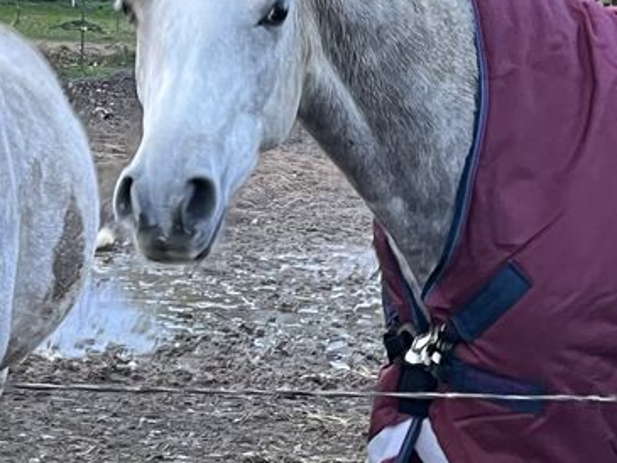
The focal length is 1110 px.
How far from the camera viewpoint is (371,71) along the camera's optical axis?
2.00 metres

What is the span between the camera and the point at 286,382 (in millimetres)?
5306

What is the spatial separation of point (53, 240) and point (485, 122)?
183cm

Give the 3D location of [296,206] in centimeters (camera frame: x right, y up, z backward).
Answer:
(-11, 23, -1052)

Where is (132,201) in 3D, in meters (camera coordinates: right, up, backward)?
(-0.27, 0.05, -1.72)

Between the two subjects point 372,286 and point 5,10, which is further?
point 5,10

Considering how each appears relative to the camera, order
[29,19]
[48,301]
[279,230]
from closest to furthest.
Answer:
[48,301]
[279,230]
[29,19]

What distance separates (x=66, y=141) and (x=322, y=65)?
2.05 metres

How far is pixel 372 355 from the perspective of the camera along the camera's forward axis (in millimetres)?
5847

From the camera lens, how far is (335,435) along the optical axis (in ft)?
15.5

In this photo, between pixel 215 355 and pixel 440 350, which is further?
pixel 215 355

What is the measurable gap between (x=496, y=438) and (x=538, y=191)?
44 centimetres

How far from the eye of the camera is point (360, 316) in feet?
22.0

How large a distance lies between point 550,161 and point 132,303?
16.8 feet

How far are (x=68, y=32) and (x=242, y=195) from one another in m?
11.5

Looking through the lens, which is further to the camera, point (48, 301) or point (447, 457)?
point (48, 301)

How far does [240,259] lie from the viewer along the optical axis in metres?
8.14

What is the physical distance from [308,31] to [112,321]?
15.3ft

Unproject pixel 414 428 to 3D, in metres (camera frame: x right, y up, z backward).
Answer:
(0.20, -0.37, -2.12)

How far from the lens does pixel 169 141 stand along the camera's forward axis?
1.73 metres

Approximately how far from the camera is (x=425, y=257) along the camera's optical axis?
2068mm

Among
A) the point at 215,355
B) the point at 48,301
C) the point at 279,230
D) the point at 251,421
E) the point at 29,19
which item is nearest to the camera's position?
the point at 48,301

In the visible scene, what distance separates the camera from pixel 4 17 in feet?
68.2
